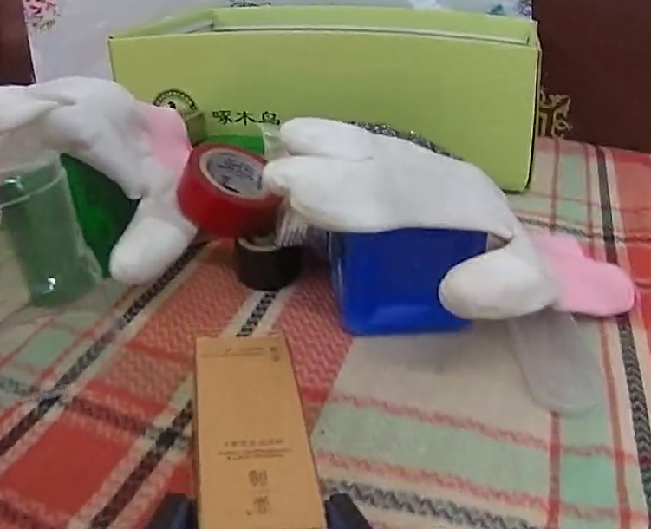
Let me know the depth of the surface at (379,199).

I'd estimate 22.2 cm.

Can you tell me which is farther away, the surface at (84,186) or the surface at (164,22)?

My answer is the surface at (164,22).

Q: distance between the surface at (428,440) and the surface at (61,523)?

Around 11.6 cm, point to point.

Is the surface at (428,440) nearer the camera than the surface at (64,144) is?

Yes.

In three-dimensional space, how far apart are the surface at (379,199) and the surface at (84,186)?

About 13.3 cm.

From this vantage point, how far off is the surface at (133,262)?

About 25.9 cm from the camera.

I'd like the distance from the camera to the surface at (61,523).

The surface at (61,523) sits about 16.1 cm away.

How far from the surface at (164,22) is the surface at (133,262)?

Around 28.5 cm.

